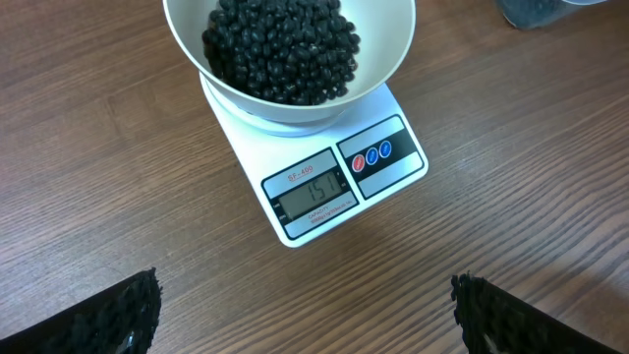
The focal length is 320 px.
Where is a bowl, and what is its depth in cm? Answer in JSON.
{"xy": [383, 19], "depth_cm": 25.4}
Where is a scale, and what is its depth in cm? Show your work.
Location: (326, 166)
Opposite edges: (242, 165), (387, 88)
Span in pixels = sqrt((387 - 242)^2 + (165 - 88)^2) = 164 px
True span: about 14.9 cm
Depth = focal length * true span / span in pixels = 320 * 14.9 / 164 = 29.1 cm
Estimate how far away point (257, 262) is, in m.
0.27
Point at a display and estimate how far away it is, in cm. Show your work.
Location: (321, 188)
Opposite edges: (284, 209), (337, 180)
Span in pixels = sqrt((337 - 284)^2 + (209 - 180)^2) = 60 px
True span: about 5.1 cm
Depth = focal length * true span / span in pixels = 320 * 5.1 / 60 = 27.2 cm
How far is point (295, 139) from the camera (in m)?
0.27
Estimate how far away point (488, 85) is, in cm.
34.4
